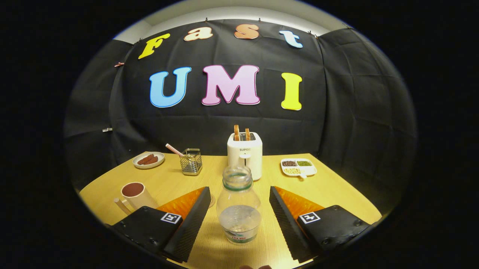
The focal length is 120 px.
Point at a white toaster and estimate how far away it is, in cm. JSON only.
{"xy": [245, 150], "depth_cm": 39.1}
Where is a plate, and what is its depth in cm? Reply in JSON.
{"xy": [157, 154], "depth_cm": 60.5}
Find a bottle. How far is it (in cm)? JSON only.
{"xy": [238, 203], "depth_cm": 12.6}
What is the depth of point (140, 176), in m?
0.385
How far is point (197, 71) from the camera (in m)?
0.603
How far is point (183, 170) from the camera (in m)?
0.447
